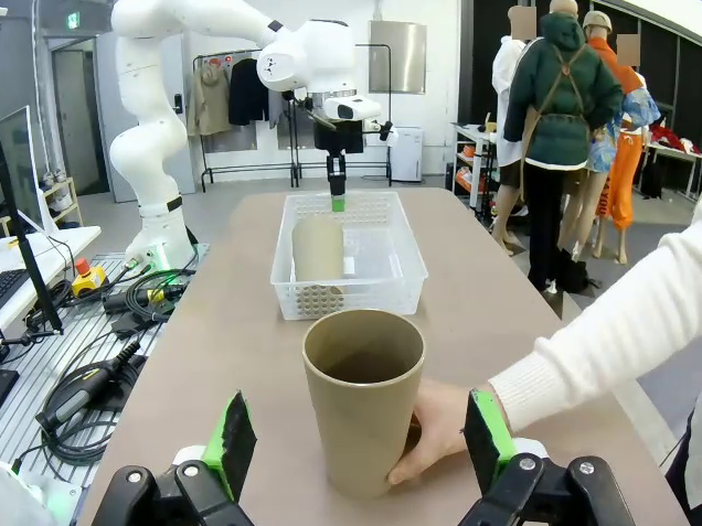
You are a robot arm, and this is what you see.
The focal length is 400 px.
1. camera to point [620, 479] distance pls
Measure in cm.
29.7
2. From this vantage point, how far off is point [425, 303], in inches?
23.6
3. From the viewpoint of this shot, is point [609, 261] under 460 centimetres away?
yep
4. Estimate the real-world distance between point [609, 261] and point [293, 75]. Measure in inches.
106.0
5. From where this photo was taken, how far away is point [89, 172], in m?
4.195
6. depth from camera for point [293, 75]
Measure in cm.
60.0
